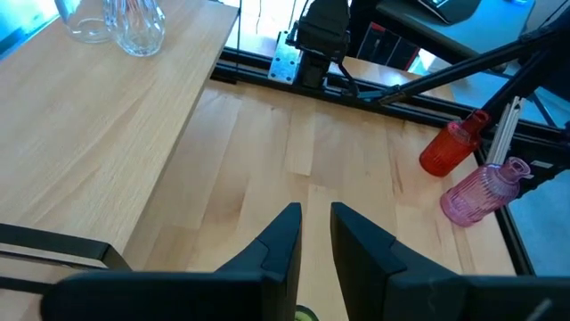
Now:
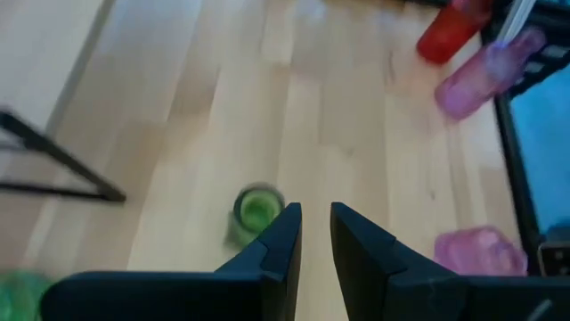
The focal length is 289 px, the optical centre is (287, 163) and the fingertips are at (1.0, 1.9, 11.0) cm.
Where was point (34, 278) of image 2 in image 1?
out of view
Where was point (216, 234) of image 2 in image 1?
out of view
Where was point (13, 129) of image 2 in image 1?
[106, 262]
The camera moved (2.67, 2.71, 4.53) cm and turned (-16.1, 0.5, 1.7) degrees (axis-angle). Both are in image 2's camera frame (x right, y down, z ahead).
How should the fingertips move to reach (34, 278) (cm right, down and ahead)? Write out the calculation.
In image 1: out of view, so can't triangulate
Depth ≈ 23.7 cm
Right of the camera ≈ -21.0 cm
Down from the camera ≈ 9.5 cm
Offset = (right, down, depth) - fingertips = (-21.0, 9.5, 23.7) - (1.0, 1.9, 11.0) = (-22.0, 7.6, 12.7) cm
Would closing now pinch that exact spot? no
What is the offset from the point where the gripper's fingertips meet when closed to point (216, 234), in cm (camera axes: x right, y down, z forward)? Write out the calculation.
In image 1: out of view, so can't triangulate
Depth ≈ 30.9 cm
Right of the camera = (x - centre x) * depth / focal length = (216 - 287) * 30.9 / 289 = -7.6 cm
Down from the camera = (y - centre y) * depth / focal length = (234 - 163) * 30.9 / 289 = 7.6 cm
Offset = (right, down, depth) - fingertips = (-7.6, 7.6, 30.9) - (1.0, 1.9, 11.0) = (-8.6, 5.7, 19.9) cm
Would closing now pinch that exact spot? no
